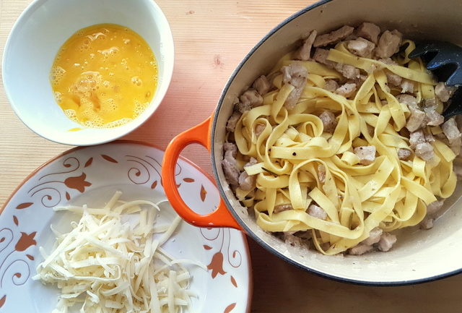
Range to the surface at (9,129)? 28.4 in
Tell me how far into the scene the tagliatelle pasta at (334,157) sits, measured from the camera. 26.6 in
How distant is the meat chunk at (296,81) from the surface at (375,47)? 3.5 in
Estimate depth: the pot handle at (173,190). 23.8 in
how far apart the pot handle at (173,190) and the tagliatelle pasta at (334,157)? 6.8 in
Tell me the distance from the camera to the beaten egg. 26.6 in
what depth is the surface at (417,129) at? 26.7 in
